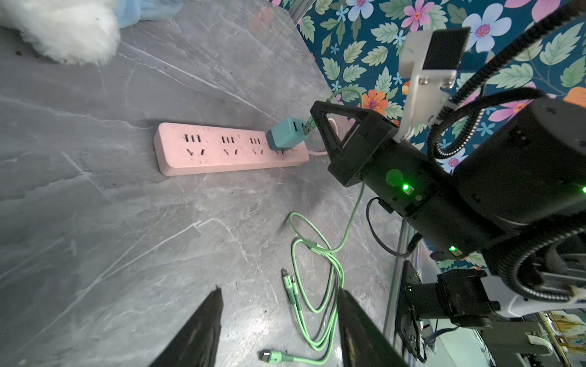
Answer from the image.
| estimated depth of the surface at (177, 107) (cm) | 24.7 |
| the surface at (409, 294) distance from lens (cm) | 43.7 |
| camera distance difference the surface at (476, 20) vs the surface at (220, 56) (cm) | 14.0 |
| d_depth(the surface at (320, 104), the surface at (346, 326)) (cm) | 15.3 |
